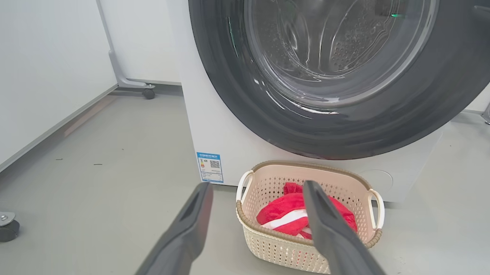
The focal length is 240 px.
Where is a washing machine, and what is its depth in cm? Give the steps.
Position in the image: (332, 68)
Endpoints: (183, 91), (481, 91)
Size in pixels = 481 - 183 = 298 px
Actual size: about 53.7 cm
Depth = focal length * actual size / size in pixels = 240 * 53.7 / 298 = 43.2 cm
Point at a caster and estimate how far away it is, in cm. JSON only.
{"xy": [2, 234], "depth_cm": 50.9}
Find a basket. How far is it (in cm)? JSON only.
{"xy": [280, 248], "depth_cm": 42.0}
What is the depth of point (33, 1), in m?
0.69
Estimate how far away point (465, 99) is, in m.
0.38
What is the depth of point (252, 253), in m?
0.51
